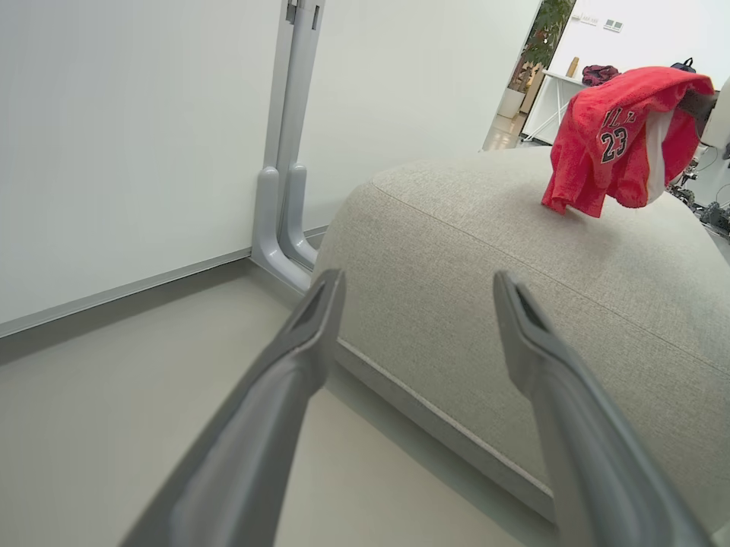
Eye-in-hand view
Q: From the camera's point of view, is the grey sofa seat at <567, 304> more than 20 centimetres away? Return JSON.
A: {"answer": true}
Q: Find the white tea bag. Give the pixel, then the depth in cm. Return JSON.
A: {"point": null, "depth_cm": null}
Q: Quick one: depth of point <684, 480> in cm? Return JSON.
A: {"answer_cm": 29.9}
